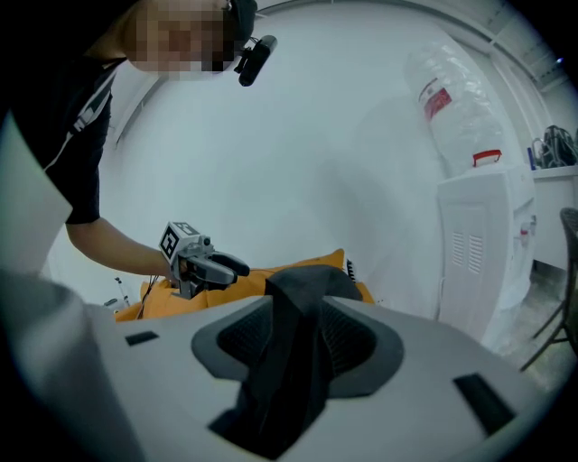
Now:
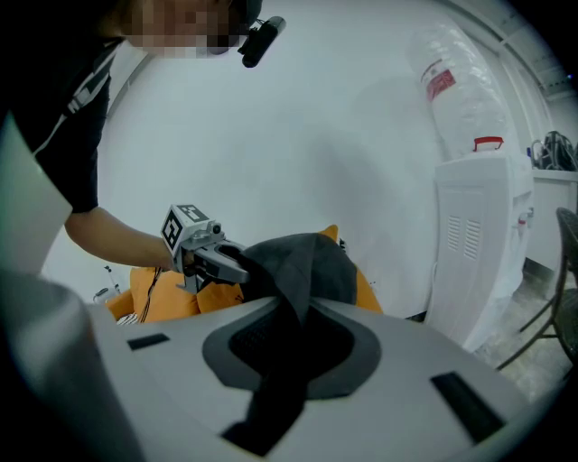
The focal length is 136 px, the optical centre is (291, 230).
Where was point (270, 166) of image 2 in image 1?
[279, 192]
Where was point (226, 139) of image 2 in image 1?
[236, 166]
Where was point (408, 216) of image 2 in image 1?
[413, 234]
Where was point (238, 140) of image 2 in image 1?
[248, 167]
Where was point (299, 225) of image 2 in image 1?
[307, 247]
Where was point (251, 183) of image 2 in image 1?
[261, 208]
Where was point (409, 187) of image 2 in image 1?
[412, 206]
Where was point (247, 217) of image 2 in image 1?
[258, 240]
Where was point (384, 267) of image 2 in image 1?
[391, 285]
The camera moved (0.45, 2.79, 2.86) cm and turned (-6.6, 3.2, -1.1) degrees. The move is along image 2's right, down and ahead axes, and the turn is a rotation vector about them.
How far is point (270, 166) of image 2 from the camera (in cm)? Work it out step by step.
Match in image 1: (279, 192)
Lens distortion: small
Corrected for the turn = (279, 192) rotated by (6.6, -3.2, 1.1) degrees = (272, 174)
Disparity in y = 174 − 166 = 8 px, too small to triangulate
Estimated depth ≈ 50.0 cm
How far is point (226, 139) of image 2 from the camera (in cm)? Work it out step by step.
Match in image 1: (236, 166)
Lens distortion: too large to triangulate
Estimated depth ≈ 50.8 cm
